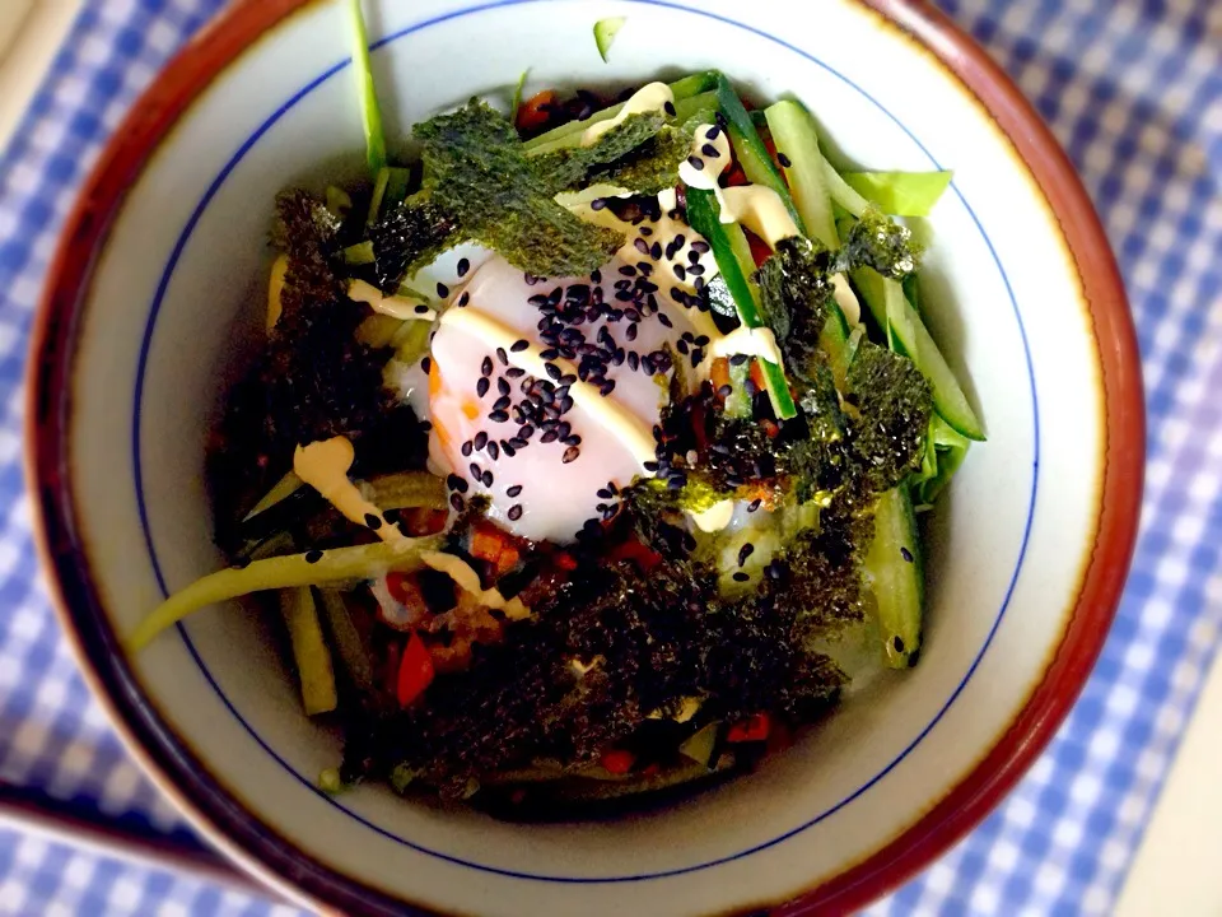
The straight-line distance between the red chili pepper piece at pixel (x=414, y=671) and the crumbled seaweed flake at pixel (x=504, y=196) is 0.076 m.
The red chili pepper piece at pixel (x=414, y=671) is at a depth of 0.221 m.
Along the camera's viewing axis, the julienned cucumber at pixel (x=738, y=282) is 0.218 m out.
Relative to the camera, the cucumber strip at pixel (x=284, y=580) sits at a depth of 0.214 m.
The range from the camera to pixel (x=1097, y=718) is 0.246 m.
